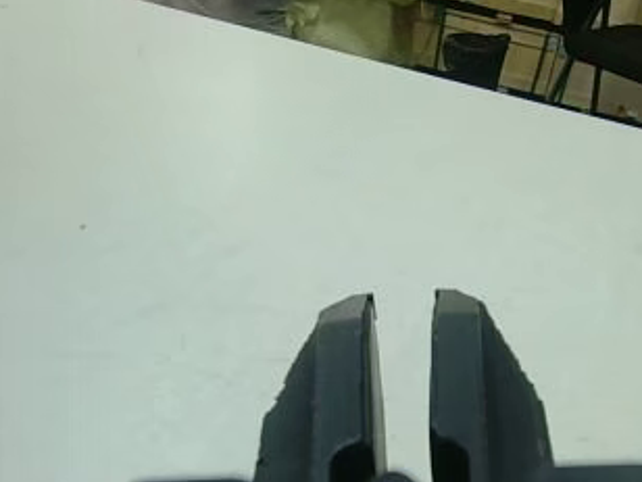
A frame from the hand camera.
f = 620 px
If you measured straight from the point at (534, 182) to the point at (48, 362) with a ruler, what would you get?
a. 15.3 cm
b. 32.7 cm
=> b. 32.7 cm
If you measured straight from the point at (461, 132) to the point at (522, 330) with a ruler, what would you get?
a. 53.5 cm
b. 36.6 cm
c. 25.1 cm
d. 78.2 cm
=> c. 25.1 cm
If you measured straight from the point at (442, 147) to the point at (369, 5) with a ruler, what would you get?
a. 541.8 cm
b. 226.9 cm
c. 350.7 cm
d. 146.9 cm
=> b. 226.9 cm
How far back from the lens is the point at (42, 228)?
a. 16.1 cm
b. 34.8 cm
c. 75.3 cm
=> b. 34.8 cm
What distance is the point at (369, 5) from the camera at?
a. 258.3 cm
b. 143.0 cm
=> a. 258.3 cm
Can you tell me which is farther away, the point at (461, 132) or the point at (534, 182)?
a. the point at (461, 132)
b. the point at (534, 182)
=> a. the point at (461, 132)
i need the depth for the point at (522, 330)
a. 53.0 cm
b. 174.1 cm
c. 29.3 cm
d. 96.1 cm
=> c. 29.3 cm
